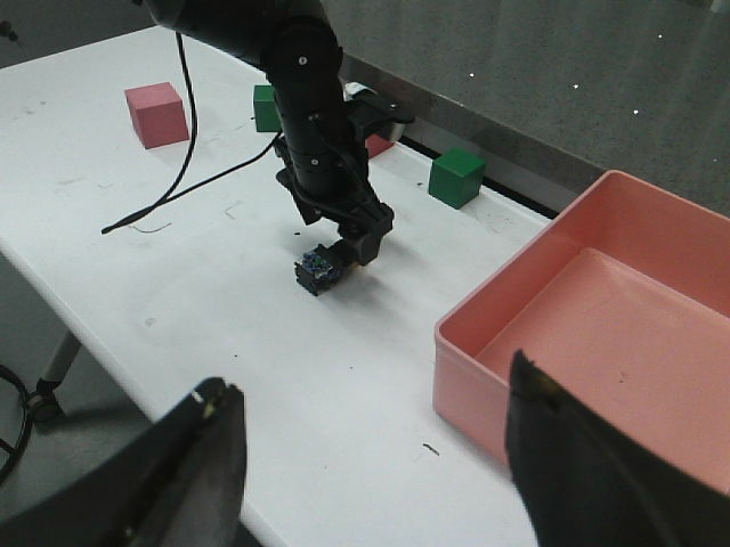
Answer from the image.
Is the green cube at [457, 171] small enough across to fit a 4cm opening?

no

